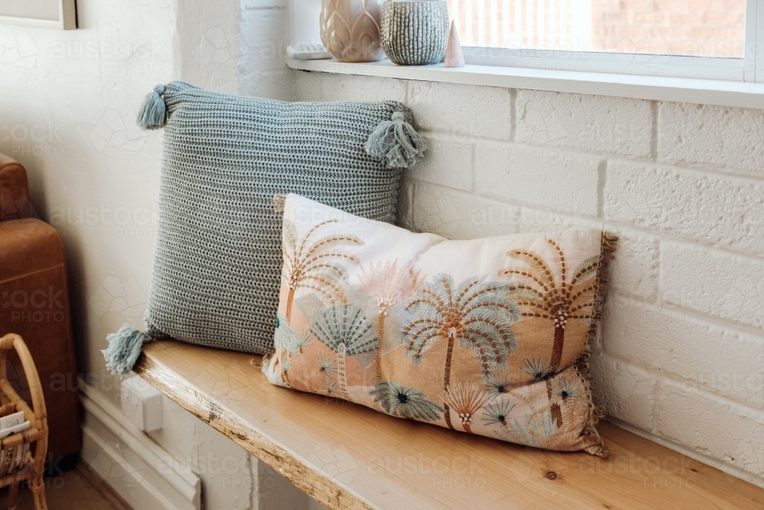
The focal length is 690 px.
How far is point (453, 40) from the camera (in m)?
1.07
